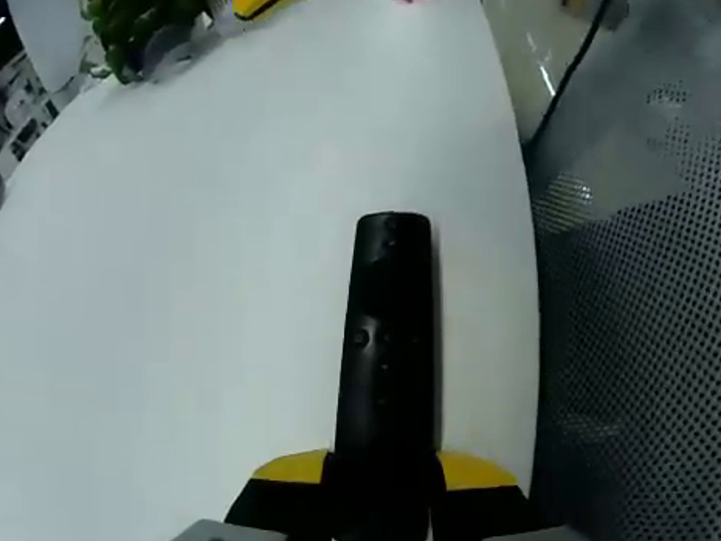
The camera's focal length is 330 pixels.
Q1. Can you see whether the surface at (479,408) or the surface at (121,237) is farther from the camera?
A1. the surface at (121,237)

Q2. what depth is the surface at (124,360) at
[cm]
A2. around 15.7 cm

Q3. Estimate how far from the lens the surface at (286,352) is. [cm]
A3. around 15.0 cm

Q4. Depth of the surface at (165,321) from the viewer? [cm]
A4. around 16.7 cm

Q5. What's the camera depth reading for the surface at (134,307)? [cm]
A5. around 17.5 cm

